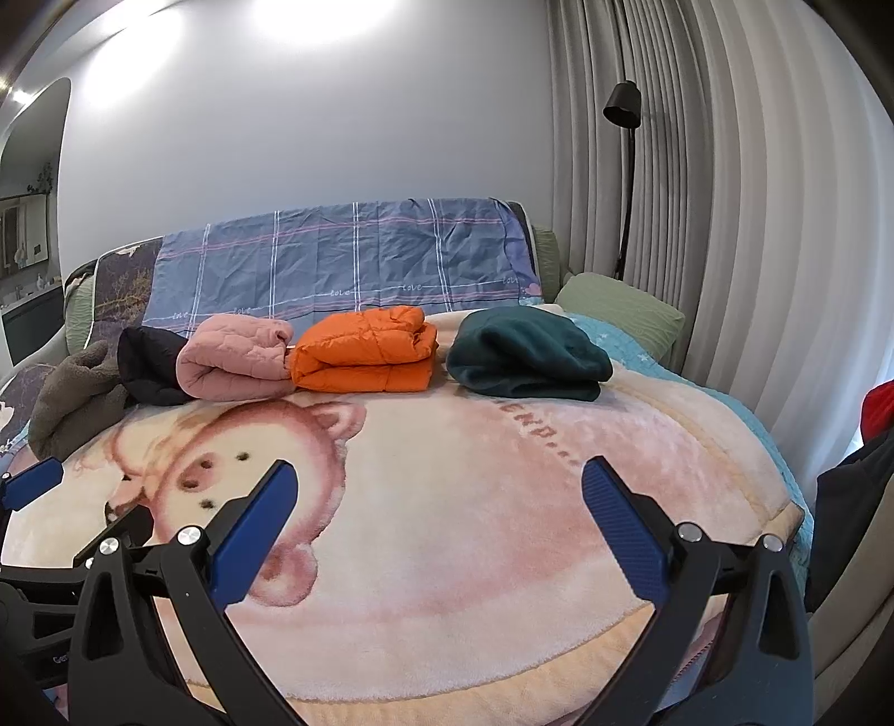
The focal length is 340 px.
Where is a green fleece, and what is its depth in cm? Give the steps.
Location: (526, 352)
Endpoints: (449, 349), (609, 356)
Apparent size = √((609 - 449)² + (356 - 349)²) = 160 px
Real size ≈ 22.8 cm
Distance from the camera = focal length × real size / apparent size = 340 × 22.8 / 160 = 48.5 cm
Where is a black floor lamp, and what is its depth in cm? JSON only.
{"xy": [623, 106], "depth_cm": 69.4}
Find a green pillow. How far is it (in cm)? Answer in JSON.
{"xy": [626, 313], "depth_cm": 88.2}
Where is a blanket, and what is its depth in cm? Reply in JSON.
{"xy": [475, 559], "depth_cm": 23.0}
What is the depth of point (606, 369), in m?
0.439
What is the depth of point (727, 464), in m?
0.291
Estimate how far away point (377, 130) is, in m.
1.152
